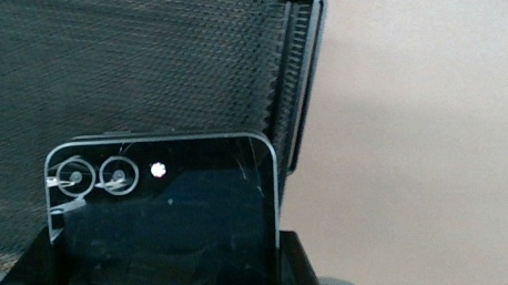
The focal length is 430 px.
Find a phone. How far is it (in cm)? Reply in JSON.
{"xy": [163, 222], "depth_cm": 13.7}
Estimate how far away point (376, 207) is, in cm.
37.3
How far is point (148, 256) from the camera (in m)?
0.138
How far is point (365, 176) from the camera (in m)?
0.367
